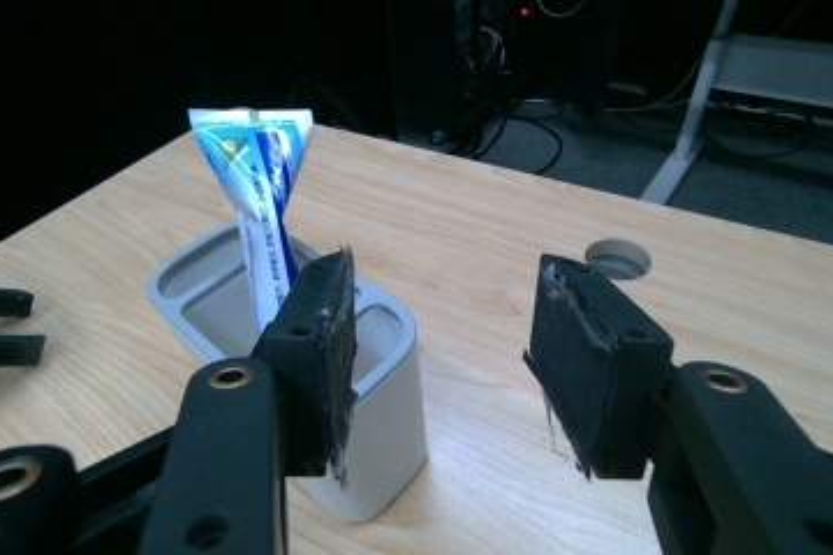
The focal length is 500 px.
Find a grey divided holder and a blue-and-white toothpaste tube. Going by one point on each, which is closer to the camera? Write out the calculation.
Grey divided holder: pixel (197, 283), depth ≈ 27.9 cm
Blue-and-white toothpaste tube: pixel (253, 142), depth ≈ 23.5 cm
Comparison: 23.5 < 27.9
Answer: blue-and-white toothpaste tube
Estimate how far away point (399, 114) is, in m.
1.603
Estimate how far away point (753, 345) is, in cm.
32.8
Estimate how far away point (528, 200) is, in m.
0.467
